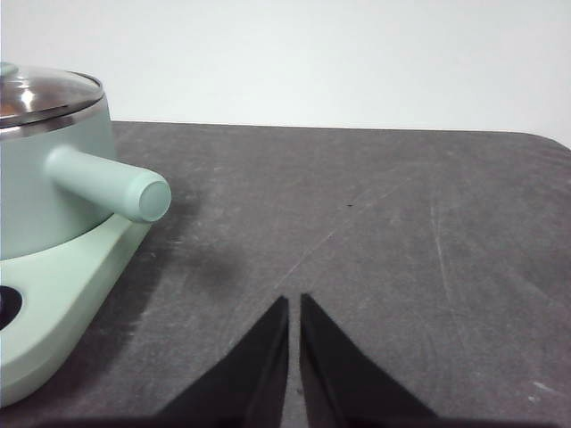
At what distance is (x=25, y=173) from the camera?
25.1cm

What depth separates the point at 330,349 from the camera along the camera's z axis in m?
0.09

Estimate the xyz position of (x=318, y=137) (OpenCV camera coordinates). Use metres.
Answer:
(0.044, -0.125, 0.667)

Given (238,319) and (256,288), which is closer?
(238,319)

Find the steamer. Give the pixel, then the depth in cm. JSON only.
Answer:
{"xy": [45, 206], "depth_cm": 26.7}

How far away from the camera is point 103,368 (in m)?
0.26

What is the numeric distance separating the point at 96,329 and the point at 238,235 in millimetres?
153

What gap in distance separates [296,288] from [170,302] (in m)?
0.10

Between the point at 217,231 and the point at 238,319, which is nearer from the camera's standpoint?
the point at 238,319

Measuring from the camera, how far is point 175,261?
14.19 inches

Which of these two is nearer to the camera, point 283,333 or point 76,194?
point 283,333

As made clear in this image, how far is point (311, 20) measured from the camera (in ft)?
2.07

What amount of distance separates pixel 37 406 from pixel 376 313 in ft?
0.76

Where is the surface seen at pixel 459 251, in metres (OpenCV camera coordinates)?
(0.159, 0.038, 0.386)

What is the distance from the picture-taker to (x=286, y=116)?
705 millimetres

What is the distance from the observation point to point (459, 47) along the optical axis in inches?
25.43

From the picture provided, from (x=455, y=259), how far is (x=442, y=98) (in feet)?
1.32

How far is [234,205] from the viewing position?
454 millimetres
